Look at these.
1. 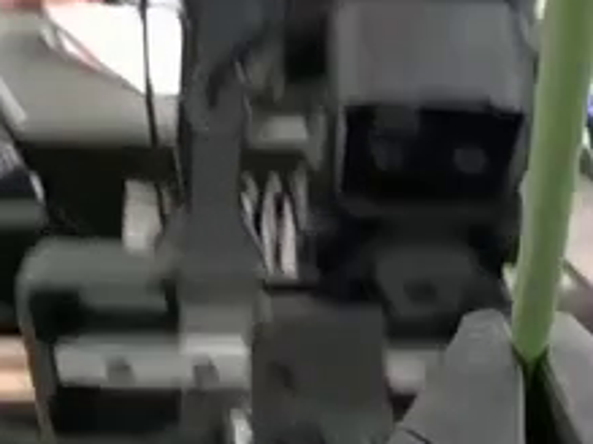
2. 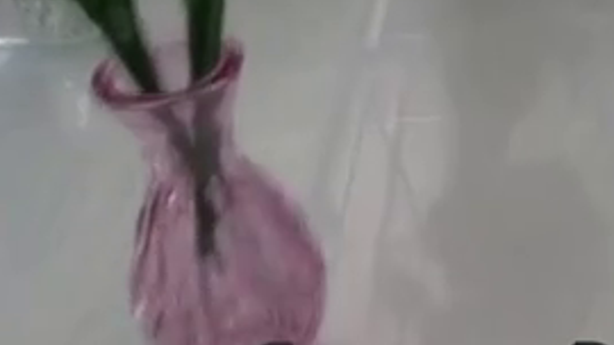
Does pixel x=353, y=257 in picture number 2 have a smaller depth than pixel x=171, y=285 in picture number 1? No.
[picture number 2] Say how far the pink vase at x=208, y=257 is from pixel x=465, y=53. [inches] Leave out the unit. 9.7
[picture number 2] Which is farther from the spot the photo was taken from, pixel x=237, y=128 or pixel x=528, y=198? pixel x=237, y=128
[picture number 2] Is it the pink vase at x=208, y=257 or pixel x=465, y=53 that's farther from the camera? pixel x=465, y=53
